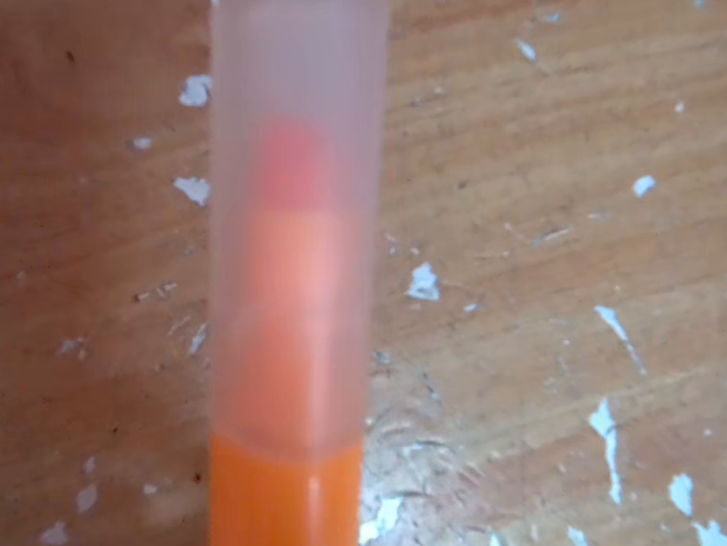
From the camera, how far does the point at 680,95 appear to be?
132 millimetres

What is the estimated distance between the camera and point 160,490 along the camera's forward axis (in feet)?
0.327

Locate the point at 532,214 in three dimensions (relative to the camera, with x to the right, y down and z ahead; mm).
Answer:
(32, -10, 122)

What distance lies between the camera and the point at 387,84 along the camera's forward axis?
0.108 metres

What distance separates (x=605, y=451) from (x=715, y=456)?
30 mm

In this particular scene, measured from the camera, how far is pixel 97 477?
95mm

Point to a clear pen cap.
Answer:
(298, 214)

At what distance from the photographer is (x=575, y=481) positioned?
134 millimetres

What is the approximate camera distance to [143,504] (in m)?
0.099

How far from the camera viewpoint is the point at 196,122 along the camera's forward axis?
96 millimetres

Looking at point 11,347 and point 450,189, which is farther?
point 450,189

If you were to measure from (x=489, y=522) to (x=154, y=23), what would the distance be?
0.364ft

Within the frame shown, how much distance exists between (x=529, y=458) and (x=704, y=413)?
0.144 ft

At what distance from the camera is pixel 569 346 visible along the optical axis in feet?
0.424

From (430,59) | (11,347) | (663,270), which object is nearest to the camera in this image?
(11,347)

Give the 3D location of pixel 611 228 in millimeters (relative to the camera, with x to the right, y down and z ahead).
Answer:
(48, -8, 130)

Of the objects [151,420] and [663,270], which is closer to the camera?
[151,420]

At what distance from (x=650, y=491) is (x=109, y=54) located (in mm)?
140
